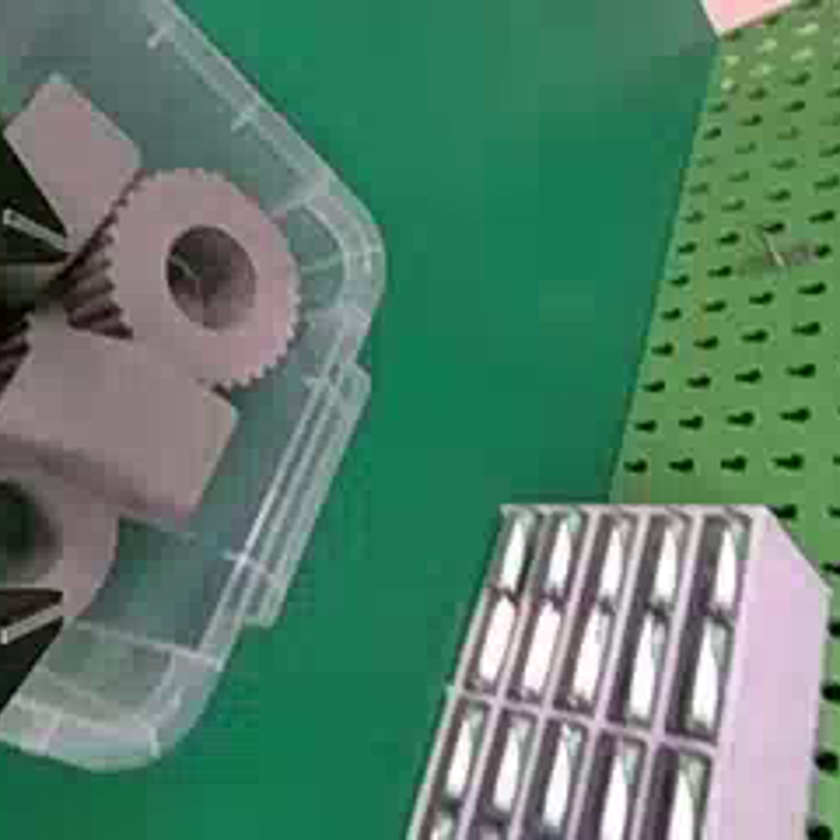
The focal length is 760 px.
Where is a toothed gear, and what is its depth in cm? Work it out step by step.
Location: (201, 271)
Edges: (113, 229), (297, 324)
Span in the image = √((297 − 113)² + (324 − 229)²) = 207 px
Physical span ≈ 10.1 cm
Depth = focal length × physical span ÷ span in the image = 760 × 10.1 ÷ 207 = 37.1 cm
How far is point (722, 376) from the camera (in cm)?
77.7
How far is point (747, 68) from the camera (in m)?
1.012
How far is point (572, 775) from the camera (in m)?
0.495
